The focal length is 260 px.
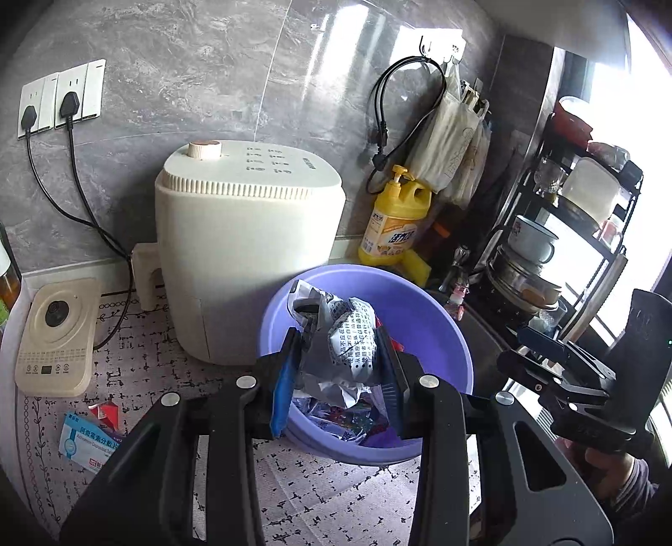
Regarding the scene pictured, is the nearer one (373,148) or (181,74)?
(181,74)

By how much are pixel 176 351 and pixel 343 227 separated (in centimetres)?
43.1

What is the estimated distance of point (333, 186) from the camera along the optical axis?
0.767 feet

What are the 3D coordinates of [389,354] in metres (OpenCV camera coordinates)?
(0.021, 0.032, 0.094)

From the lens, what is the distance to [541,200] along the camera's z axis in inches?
17.70

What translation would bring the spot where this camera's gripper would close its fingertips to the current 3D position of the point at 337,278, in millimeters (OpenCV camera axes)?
(3, -26, 137)

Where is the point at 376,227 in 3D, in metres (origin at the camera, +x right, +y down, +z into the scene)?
(0.089, -0.092, 0.554)

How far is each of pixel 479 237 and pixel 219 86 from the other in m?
0.670

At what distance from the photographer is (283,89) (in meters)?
0.333

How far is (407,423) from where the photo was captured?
64 mm

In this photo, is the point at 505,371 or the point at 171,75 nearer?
the point at 505,371

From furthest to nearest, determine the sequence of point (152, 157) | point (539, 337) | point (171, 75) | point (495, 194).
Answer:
point (495, 194) → point (152, 157) → point (171, 75) → point (539, 337)

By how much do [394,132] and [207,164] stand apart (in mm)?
412

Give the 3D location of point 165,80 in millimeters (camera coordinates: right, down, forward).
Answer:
(-238, -265, 230)

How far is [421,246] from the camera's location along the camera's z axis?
2.302 feet

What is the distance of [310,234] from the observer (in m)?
0.239

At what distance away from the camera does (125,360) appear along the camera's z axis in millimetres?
263

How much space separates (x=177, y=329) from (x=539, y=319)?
2.671 feet

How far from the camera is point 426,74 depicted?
415mm

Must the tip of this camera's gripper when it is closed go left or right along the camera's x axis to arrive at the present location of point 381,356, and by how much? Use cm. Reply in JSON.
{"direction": "right", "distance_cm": 1.9}

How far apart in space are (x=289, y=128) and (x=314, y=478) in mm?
506

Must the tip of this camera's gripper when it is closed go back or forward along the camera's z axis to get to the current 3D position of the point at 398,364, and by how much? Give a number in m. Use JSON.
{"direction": "back", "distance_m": 0.043}

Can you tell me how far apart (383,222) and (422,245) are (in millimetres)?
221

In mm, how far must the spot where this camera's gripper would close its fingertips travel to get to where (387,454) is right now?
95

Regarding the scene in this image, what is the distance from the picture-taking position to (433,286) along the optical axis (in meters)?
0.629

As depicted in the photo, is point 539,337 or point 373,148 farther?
point 373,148

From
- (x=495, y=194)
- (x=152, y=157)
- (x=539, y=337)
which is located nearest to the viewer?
(x=539, y=337)
